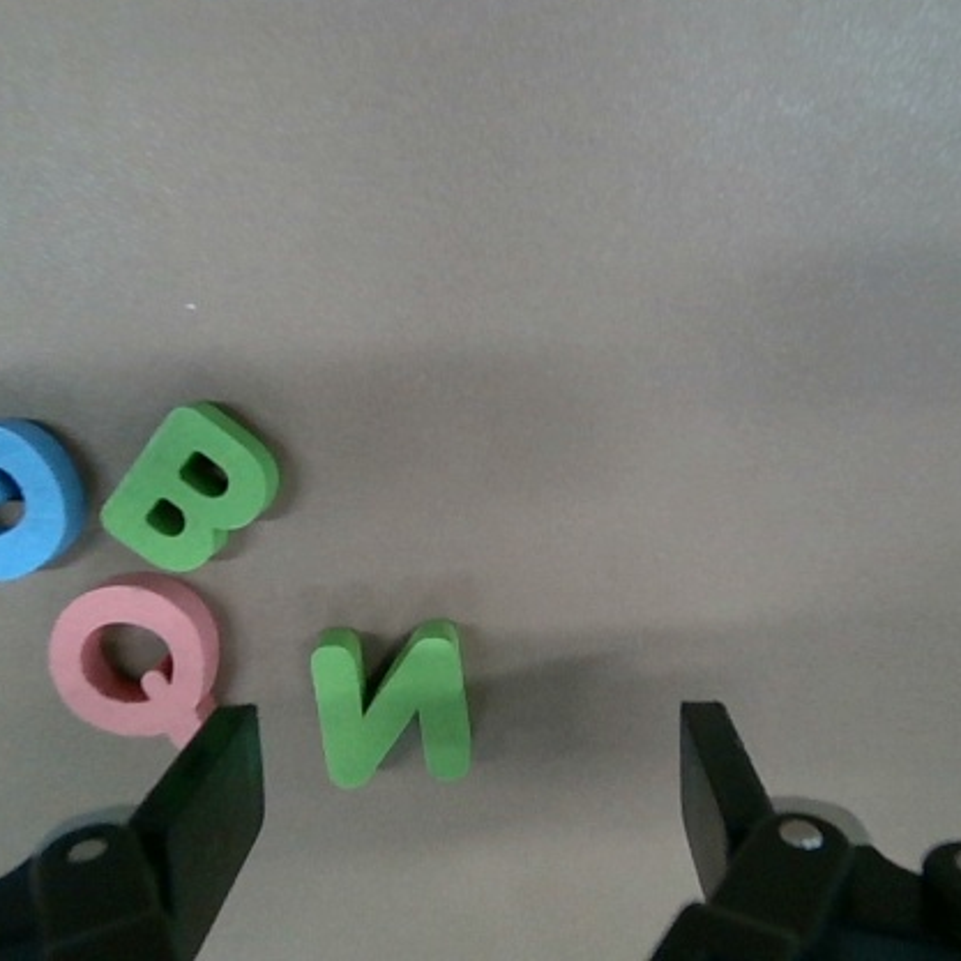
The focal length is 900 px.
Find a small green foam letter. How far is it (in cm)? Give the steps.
Location: (422, 685)
Edges: (320, 711), (466, 698)
Size in the image = √((466 - 320)² + (711 - 698)²) = 147 px
Actual size ≈ 3.0 cm
Distance from the camera = focal length × actual size / size in the image = 900 × 3.0 / 147 = 18.4 cm
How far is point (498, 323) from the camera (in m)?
0.174
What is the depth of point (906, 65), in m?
0.163
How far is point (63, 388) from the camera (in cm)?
17.8
